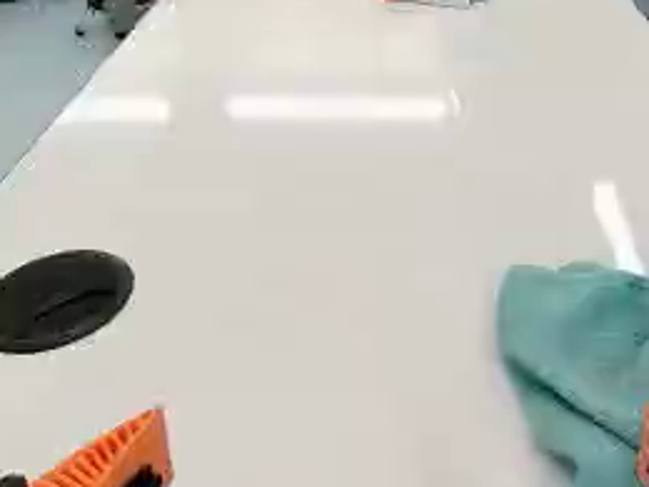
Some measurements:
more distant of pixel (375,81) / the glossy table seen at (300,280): Pixel (375,81)
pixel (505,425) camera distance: 10.8 inches
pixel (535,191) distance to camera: 16.9 inches
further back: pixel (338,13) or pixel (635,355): Pixel (338,13)
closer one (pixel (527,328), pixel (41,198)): Pixel (527,328)
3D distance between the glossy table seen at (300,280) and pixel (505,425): 6.1 inches
